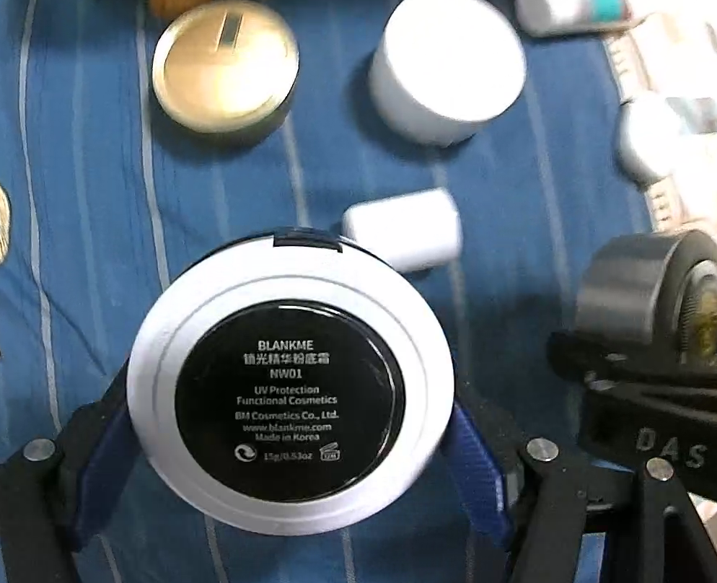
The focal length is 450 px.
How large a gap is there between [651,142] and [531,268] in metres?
0.121

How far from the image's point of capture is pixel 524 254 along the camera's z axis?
0.761 ft

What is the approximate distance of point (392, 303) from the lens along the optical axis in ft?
0.297

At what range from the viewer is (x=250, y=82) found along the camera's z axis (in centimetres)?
18.1

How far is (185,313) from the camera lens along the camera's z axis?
0.084 metres

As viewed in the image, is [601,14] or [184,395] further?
[601,14]

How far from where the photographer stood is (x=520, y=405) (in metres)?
0.234

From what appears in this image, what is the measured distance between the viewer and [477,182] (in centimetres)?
22.5

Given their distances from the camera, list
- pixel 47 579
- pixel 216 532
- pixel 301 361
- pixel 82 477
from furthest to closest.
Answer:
pixel 216 532
pixel 301 361
pixel 82 477
pixel 47 579

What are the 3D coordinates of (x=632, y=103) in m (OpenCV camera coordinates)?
(0.186, -0.113, 0.231)

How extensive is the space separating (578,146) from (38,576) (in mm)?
291

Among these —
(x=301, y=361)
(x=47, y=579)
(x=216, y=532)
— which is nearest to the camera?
(x=47, y=579)

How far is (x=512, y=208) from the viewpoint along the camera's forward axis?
0.754ft

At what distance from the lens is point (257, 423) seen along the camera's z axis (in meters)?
0.088

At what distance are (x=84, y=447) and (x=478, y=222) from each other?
205 mm

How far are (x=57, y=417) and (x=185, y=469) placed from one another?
163mm

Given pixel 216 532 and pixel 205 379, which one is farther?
pixel 216 532

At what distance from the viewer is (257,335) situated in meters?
0.086

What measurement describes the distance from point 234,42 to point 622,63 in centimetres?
26.1

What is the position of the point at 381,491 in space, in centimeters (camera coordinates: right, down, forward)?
(0.7, 4.6, 9.5)

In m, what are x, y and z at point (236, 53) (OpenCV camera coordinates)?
(-0.053, -0.109, 0.178)

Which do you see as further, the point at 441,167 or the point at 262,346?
the point at 441,167

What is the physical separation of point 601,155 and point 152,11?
0.915ft
